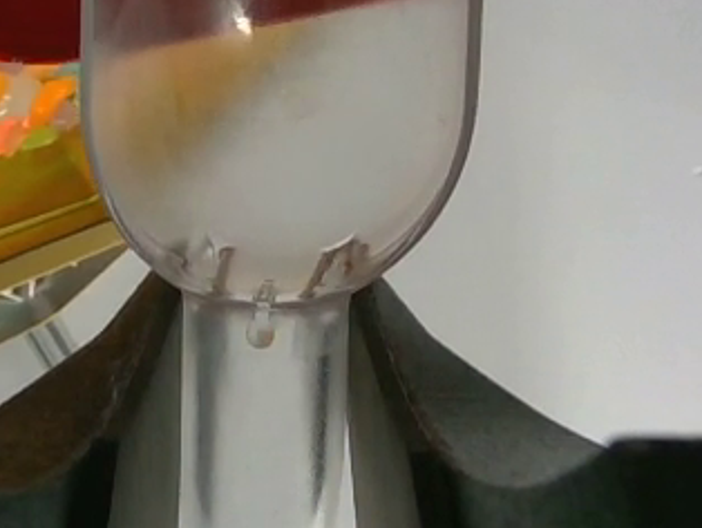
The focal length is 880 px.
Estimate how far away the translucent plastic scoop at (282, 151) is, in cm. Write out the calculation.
True size ≈ 5.1 cm
Edge pixels: (91, 148), (464, 154)
Size in the image = √((464 - 91)² + (154 - 148)²) = 373 px
Distance = focal length × true size / size in the image = 880 × 5.1 / 373 = 12.0 cm
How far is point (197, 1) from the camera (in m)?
0.113
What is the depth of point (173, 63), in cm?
11.5
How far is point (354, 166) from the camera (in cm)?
11.6
